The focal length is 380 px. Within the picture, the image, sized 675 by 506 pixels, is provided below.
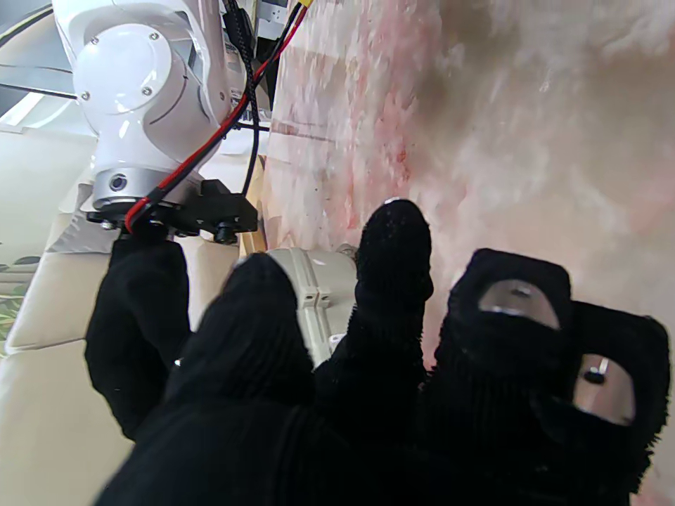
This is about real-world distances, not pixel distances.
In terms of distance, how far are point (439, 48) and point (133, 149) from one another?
20.9 centimetres

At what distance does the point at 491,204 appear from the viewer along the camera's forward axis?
19.6 cm

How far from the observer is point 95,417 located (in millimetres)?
513

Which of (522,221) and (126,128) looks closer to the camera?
(522,221)

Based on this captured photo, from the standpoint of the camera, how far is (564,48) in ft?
0.527

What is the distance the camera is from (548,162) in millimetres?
166

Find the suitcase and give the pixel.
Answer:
(318,296)

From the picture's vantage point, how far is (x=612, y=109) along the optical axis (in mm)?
140

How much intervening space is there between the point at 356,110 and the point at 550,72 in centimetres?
22.5

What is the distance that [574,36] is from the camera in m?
0.157

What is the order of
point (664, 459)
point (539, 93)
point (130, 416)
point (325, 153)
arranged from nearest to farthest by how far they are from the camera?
1. point (664, 459)
2. point (539, 93)
3. point (130, 416)
4. point (325, 153)

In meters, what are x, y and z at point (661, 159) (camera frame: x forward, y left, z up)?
(0.124, -0.107, 0.031)

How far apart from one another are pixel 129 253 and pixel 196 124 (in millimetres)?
101

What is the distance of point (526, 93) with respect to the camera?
17.9 centimetres

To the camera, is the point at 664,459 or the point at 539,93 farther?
the point at 539,93

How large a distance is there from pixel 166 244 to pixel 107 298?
0.047 m

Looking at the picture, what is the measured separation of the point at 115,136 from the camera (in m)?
0.253

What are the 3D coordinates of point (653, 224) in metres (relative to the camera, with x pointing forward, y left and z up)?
(0.125, -0.105, 0.009)
